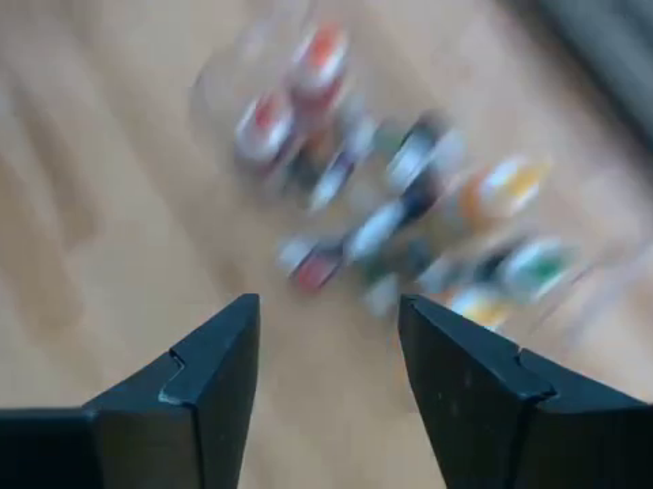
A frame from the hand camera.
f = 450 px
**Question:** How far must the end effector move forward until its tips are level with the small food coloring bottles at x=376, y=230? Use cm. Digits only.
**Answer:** 24.4

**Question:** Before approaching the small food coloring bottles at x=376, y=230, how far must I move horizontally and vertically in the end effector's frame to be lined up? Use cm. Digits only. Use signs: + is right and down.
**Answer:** +5.3, +6.0

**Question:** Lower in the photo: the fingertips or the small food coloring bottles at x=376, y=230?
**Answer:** the fingertips

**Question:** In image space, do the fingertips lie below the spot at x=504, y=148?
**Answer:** yes

